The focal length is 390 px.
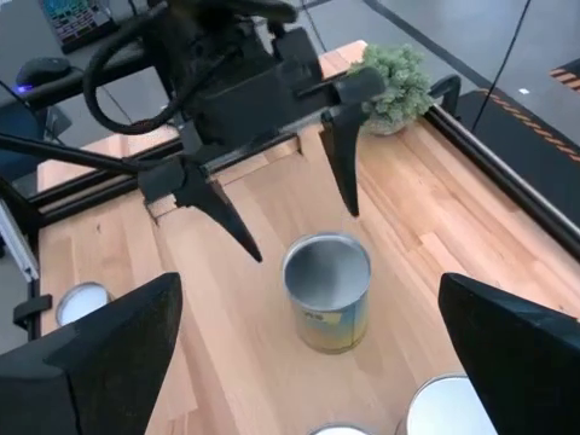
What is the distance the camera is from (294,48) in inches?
9.00

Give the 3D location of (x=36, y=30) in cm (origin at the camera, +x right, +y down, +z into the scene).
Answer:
(-70.7, -52.2, 106.7)

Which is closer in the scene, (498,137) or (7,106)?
(7,106)

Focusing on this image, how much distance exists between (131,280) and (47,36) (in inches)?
32.89

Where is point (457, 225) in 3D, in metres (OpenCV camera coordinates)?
(0.247, 0.012, 0.583)

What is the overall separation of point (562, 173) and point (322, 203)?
1.617 m

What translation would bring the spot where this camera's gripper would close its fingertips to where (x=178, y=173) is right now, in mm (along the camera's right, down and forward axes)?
(-83, -49, 152)

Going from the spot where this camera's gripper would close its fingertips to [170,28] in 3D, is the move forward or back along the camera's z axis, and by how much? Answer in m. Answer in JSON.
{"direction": "forward", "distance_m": 0.143}

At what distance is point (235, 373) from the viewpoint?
34.7cm

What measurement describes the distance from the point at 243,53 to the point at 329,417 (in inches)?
11.04

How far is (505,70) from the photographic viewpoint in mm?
2112

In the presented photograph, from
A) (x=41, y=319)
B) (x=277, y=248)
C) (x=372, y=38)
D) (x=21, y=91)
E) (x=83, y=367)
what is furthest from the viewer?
(x=372, y=38)

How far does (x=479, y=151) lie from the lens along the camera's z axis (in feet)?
2.120

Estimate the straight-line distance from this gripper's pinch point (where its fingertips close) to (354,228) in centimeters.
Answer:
32.2

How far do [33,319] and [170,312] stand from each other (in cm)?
62.1

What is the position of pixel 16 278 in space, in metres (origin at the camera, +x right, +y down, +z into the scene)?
(-1.234, 0.275, 1.713)

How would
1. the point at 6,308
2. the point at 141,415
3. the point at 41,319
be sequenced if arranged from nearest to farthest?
1. the point at 141,415
2. the point at 41,319
3. the point at 6,308

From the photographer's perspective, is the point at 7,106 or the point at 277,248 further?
the point at 7,106

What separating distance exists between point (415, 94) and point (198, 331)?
484mm

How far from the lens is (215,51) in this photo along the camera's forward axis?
0.807 feet

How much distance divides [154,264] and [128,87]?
1977mm

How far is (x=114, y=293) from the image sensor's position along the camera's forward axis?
1.927 ft

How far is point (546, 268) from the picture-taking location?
0.525 meters

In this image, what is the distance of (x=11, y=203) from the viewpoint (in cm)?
62.9

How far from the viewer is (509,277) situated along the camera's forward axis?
52.4 cm

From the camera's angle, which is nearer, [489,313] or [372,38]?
[489,313]

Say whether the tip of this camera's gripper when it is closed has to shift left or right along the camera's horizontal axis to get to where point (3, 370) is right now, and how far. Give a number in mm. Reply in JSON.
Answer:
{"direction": "left", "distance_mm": 49}
